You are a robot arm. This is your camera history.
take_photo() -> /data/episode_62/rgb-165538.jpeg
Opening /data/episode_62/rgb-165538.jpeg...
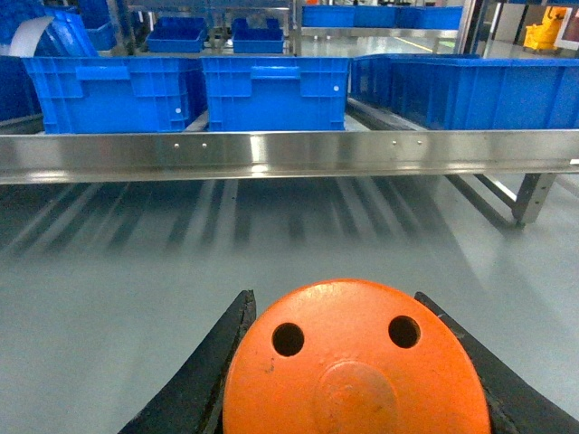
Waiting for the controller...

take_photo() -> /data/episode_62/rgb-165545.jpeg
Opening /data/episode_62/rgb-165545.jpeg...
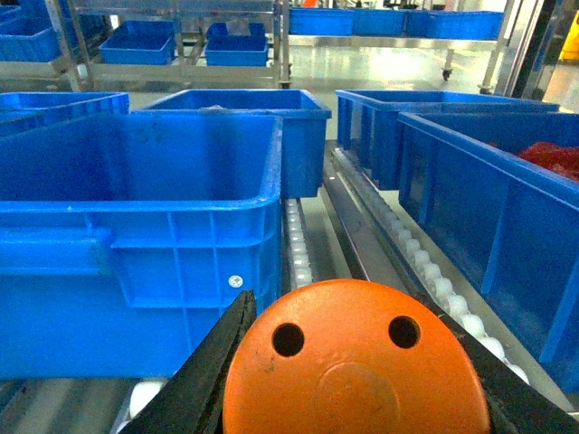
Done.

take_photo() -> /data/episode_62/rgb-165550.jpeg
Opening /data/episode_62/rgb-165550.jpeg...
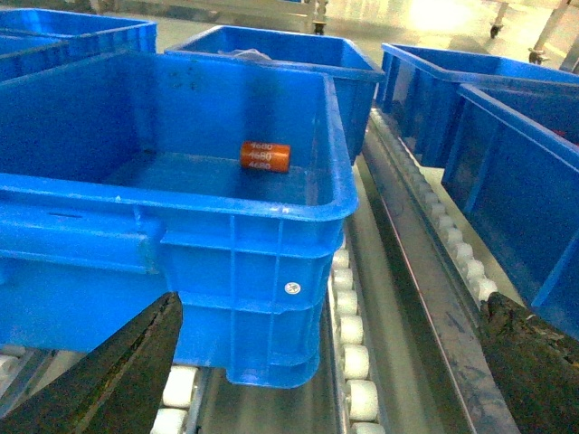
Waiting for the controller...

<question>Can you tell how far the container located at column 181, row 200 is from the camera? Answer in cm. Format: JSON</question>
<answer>{"result_cm": 19.1}</answer>
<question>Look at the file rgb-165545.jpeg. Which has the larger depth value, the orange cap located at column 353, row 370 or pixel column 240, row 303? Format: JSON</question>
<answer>{"result": "pixel column 240, row 303"}</answer>
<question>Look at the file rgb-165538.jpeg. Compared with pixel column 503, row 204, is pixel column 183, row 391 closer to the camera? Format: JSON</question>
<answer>{"result": true}</answer>
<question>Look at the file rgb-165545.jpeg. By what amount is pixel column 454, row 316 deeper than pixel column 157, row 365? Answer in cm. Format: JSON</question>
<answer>{"result_cm": 11.6}</answer>
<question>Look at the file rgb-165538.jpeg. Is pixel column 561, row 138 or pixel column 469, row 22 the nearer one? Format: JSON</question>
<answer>{"result": "pixel column 561, row 138"}</answer>
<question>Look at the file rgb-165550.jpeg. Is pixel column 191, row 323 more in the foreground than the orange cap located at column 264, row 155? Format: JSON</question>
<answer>{"result": true}</answer>
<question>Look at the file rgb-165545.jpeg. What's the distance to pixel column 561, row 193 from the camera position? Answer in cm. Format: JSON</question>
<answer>{"result_cm": 28.7}</answer>
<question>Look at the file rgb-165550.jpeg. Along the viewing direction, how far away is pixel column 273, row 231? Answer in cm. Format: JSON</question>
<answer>{"result_cm": 20.2}</answer>
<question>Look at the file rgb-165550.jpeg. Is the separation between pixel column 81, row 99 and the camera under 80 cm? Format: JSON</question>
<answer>{"result": true}</answer>
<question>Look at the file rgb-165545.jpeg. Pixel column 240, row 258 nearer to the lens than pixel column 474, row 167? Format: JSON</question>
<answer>{"result": true}</answer>
